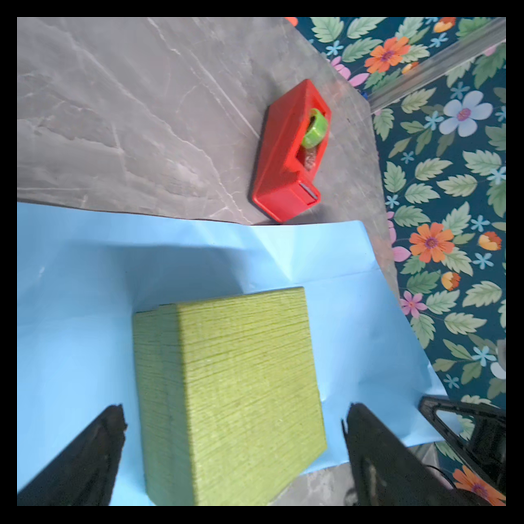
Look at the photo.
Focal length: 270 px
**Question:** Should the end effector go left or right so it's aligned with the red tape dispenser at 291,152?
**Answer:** right

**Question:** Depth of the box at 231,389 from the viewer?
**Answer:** ~17.5 cm

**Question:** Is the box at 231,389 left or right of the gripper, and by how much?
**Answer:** left: 0.3 cm

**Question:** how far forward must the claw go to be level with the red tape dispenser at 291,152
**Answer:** ~26.8 cm

